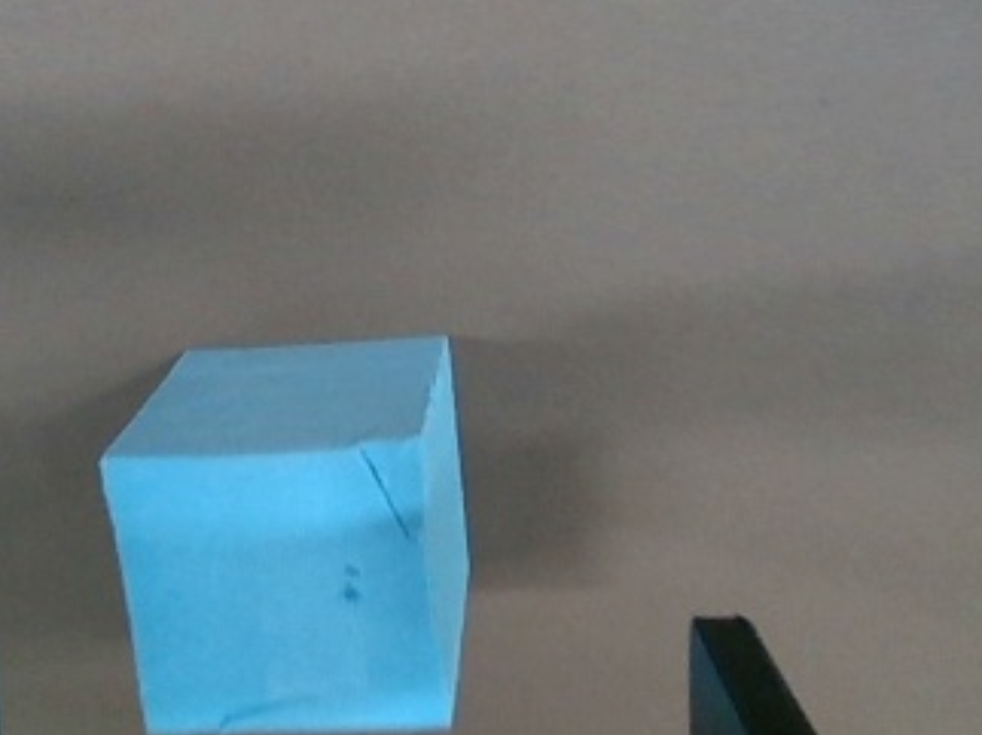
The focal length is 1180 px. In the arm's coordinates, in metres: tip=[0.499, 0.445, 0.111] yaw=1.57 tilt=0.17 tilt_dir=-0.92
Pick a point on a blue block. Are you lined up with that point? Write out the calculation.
Blue block: at (282, 486)
Spot straight below the gripper: (380, 536)
Gap right in the picture ≈ -0.017 m
Gap up in the picture ≈ 0.008 m
Picture right, in the arm's axes = (cos(yaw), sin(yaw)) = (cos(1.57), sin(1.57)) = (0.001, 1.000)
Picture up, in the arm's axes = (-sin(yaw), cos(yaw)) = (-1.000, 0.001)
Move = gap right * picture right + gap up * picture up = -0.017 * (0.001, 1.000) + 0.008 * (-1.000, 0.001) = (-0.008, -0.017) m
Goal = tip + move = (0.499, 0.445) + (-0.008, -0.017) = (0.491, 0.428) m
Length of the move = sqrt((-0.008)^2 + (-0.017)^2) = 0.019 m
Lined up (within 0.02 m)? 0.019 < 0.02, so yes
